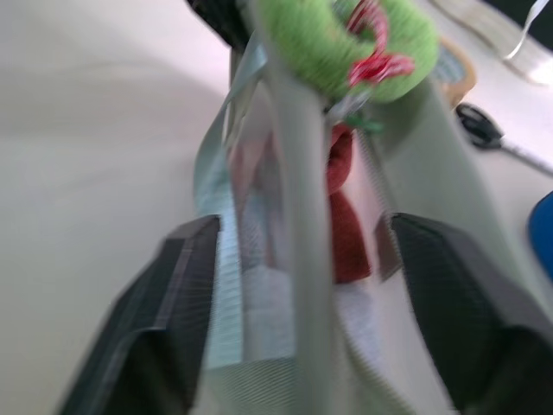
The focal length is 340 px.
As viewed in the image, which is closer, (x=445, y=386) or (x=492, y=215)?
(x=445, y=386)

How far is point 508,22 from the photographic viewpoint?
0.48m

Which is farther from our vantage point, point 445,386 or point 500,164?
point 500,164

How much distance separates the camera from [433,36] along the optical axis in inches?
4.74

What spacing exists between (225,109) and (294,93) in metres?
0.07

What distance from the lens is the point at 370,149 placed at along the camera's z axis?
0.14 metres

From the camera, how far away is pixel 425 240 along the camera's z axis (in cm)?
8.0

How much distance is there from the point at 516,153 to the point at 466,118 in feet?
0.23

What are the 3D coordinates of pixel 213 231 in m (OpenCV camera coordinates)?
(-0.016, 0.007, 0.095)

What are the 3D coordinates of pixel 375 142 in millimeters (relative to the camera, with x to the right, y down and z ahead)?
(41, -26, 136)

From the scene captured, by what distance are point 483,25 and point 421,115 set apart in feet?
1.71

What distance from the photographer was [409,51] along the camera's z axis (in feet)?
0.38

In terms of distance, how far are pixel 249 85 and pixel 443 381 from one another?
12.3 cm

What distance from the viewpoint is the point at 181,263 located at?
0.07m

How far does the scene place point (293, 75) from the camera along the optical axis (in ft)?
0.36

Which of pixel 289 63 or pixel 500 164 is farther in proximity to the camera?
pixel 500 164

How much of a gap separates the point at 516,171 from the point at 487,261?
39.4 cm

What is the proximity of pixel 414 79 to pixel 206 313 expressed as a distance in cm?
10.4

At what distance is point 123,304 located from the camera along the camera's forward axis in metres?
0.06

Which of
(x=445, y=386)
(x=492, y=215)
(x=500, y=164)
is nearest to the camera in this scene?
(x=445, y=386)

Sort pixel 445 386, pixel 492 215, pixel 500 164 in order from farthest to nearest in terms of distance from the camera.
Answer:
1. pixel 500 164
2. pixel 492 215
3. pixel 445 386

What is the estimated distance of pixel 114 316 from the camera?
0.205 ft

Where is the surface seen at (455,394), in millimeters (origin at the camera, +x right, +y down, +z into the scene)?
(38, 39, 70)
